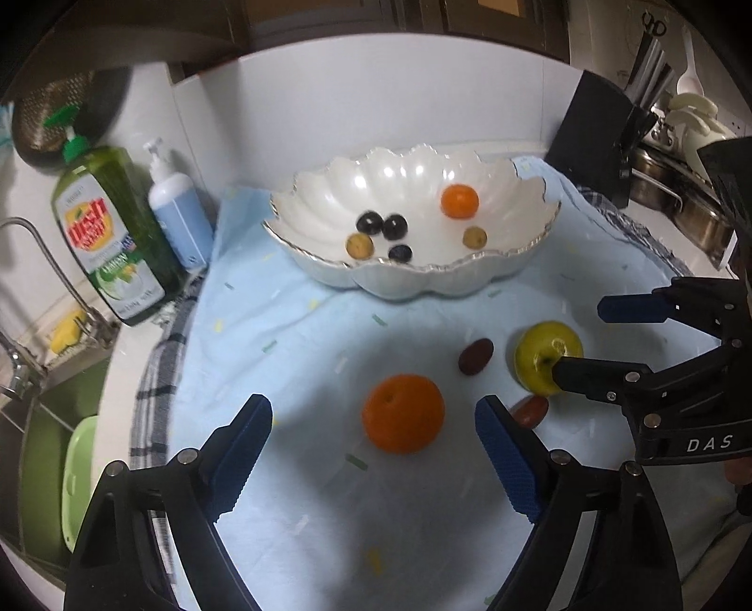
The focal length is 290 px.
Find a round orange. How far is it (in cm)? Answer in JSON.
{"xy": [403, 412], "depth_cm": 14.2}
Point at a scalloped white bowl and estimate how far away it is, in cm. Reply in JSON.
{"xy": [314, 219], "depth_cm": 30.9}
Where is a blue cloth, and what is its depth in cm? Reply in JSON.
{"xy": [335, 522], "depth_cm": 13.1}
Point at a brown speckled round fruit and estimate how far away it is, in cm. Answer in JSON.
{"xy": [358, 245], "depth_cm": 26.4}
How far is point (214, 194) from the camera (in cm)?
32.3
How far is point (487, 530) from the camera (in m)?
0.116
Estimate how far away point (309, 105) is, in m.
0.288
